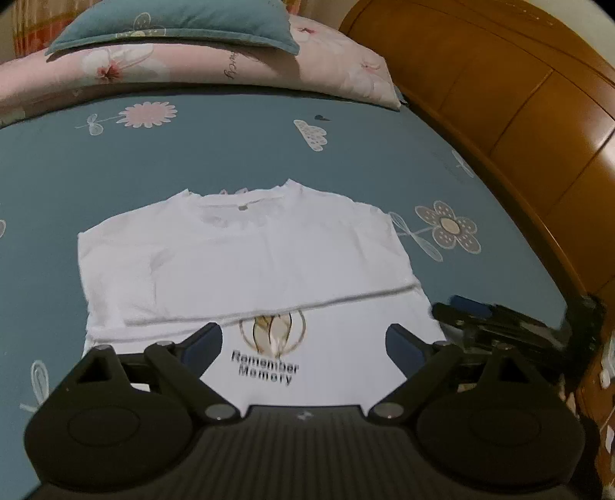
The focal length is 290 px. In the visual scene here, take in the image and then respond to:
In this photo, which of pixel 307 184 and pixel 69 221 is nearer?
pixel 69 221

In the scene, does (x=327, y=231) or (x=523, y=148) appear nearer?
(x=327, y=231)

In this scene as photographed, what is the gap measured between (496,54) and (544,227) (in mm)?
575

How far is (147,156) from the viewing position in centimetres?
44.7

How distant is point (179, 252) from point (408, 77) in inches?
42.29

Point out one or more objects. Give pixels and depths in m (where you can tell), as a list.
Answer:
- teal pillow [173,23]
- teal flowered bed sheet [191,154]: 0.476 m
- pink floral quilt [231,74]: 0.612 m

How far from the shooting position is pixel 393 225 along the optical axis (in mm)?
489

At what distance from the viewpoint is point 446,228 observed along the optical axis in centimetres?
53.0

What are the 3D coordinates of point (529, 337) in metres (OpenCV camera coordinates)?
(0.215, 0.075, 0.204)

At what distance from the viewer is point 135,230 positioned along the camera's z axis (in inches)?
13.58

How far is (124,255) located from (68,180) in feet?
0.79

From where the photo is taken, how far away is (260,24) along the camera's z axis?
0.54 metres

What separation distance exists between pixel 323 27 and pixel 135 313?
103.3 cm

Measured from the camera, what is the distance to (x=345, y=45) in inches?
29.48

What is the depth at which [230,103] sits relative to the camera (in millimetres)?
625

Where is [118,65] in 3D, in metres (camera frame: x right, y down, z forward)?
(-0.461, -0.481, 0.473)

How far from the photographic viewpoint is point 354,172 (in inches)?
21.89

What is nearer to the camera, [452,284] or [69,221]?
[69,221]
